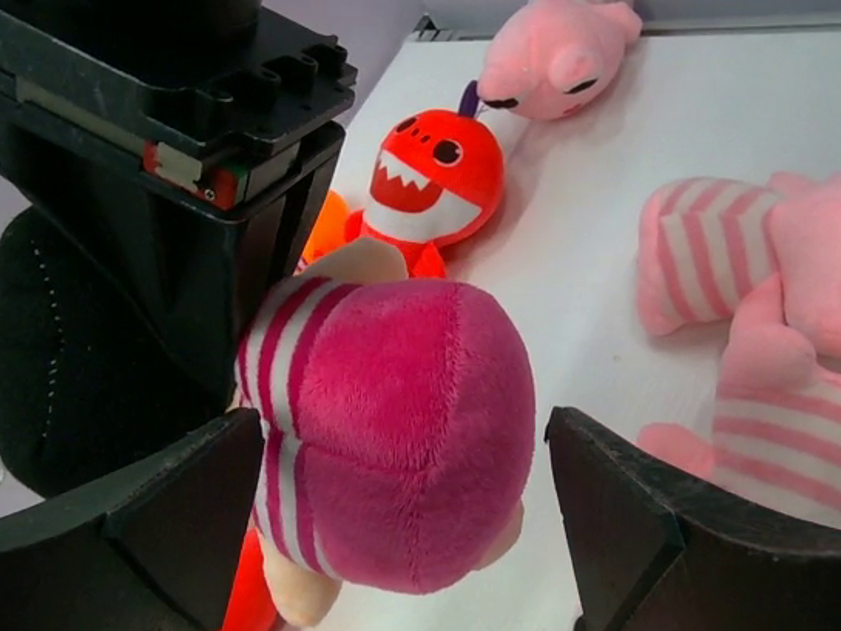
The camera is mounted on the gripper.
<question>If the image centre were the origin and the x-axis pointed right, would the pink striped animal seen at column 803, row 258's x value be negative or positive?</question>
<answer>positive</answer>
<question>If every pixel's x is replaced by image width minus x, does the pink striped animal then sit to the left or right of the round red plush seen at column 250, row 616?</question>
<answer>left</answer>
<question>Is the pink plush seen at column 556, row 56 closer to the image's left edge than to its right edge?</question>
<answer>no</answer>
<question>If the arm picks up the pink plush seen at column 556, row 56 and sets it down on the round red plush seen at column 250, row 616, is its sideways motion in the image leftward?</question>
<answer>yes</answer>
